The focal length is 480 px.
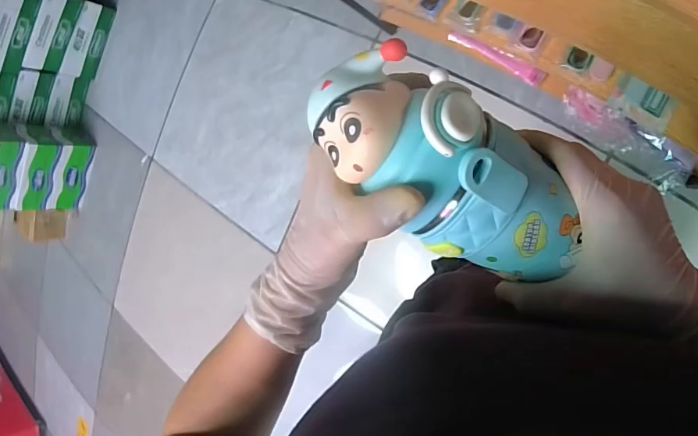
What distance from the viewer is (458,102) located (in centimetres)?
22.7

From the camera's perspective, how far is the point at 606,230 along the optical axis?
24.2 centimetres

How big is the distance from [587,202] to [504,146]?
0.196 ft

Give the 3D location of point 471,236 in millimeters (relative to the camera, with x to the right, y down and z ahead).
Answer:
(65, 10, 252)

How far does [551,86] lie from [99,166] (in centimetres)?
193.4

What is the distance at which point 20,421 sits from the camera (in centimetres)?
245.2

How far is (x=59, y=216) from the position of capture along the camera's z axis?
212.9 centimetres

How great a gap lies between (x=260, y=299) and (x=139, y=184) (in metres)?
1.851

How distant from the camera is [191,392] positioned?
1.130ft

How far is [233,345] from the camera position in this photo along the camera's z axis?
33.5 centimetres

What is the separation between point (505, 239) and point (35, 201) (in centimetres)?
229.0

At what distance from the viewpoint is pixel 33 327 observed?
2441 millimetres

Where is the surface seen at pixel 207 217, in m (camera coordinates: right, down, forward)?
(-0.551, -0.003, 1.823)

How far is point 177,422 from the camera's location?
1.114 ft

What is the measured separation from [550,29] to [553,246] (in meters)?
0.518

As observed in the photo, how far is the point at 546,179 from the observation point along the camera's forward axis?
252 millimetres

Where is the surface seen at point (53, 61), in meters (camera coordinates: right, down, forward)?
(-1.391, -0.735, 1.854)
